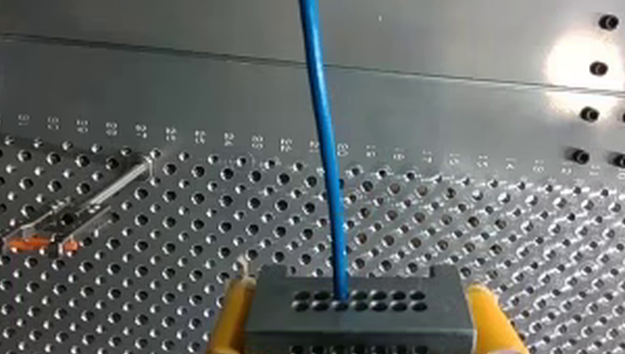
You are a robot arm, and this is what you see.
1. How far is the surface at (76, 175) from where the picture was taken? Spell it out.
Forty-six centimetres
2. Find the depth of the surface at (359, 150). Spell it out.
Forty-four centimetres
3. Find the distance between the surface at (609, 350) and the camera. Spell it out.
Forty-seven centimetres
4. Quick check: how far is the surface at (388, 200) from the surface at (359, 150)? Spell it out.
Four centimetres
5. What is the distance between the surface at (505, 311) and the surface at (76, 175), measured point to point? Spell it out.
Thirty-three centimetres
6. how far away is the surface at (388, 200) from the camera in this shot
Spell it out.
Forty-five centimetres
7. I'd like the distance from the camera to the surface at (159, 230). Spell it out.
Forty-six centimetres
